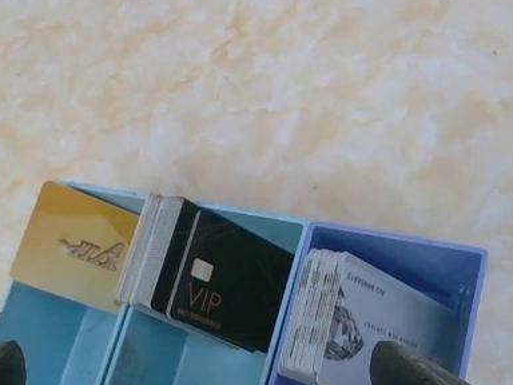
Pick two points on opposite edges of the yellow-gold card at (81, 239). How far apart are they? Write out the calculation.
Real size: about 5.4 cm
Edge pixels: (62, 296), (95, 199)
Size in the image = sqrt((95 - 62)^2 + (296 - 199)^2) = 102 px
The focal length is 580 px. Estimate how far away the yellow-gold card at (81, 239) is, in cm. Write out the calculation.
Distance from the camera = focal length * real size / size in the image = 580 * 5.4 / 102 = 30.7 cm
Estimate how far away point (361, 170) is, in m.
0.337
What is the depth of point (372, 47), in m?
0.359
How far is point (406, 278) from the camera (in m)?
0.282
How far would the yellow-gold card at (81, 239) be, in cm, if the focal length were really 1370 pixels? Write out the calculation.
Distance from the camera = focal length * real size / size in the image = 1370 * 5.4 / 102 = 72.5 cm
